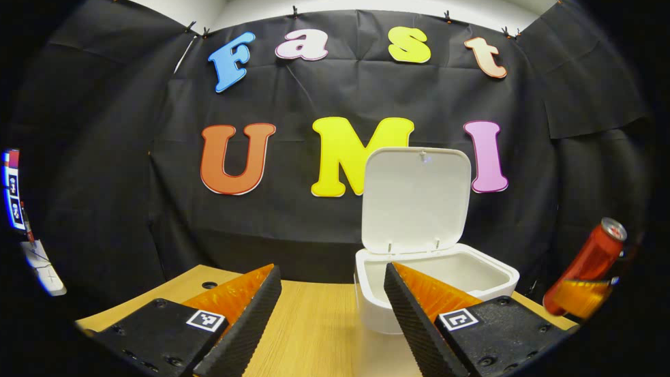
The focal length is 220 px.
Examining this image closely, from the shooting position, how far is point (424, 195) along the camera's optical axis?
353mm

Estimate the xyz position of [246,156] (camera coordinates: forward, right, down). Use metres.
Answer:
(0.763, -0.334, -0.133)

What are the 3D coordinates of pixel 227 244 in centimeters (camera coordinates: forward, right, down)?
(71.5, -39.5, 24.0)

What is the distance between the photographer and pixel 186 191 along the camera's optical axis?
0.726m

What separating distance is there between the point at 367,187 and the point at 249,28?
1.112m

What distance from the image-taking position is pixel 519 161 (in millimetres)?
616

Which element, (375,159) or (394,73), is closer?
(375,159)

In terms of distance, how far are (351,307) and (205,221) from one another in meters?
0.617

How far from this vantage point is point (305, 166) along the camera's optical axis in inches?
29.76

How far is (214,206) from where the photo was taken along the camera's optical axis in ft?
2.384

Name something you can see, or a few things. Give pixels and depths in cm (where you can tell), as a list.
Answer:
- wooden table (305, 342)
- white desktop bin (435, 270): 33.3 cm

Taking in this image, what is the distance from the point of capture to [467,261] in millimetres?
296

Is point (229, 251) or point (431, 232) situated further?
point (229, 251)

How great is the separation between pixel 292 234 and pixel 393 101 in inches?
26.21

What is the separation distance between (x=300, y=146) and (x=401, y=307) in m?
0.721

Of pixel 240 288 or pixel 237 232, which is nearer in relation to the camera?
pixel 240 288

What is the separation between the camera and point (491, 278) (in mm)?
226

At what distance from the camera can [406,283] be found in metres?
0.118
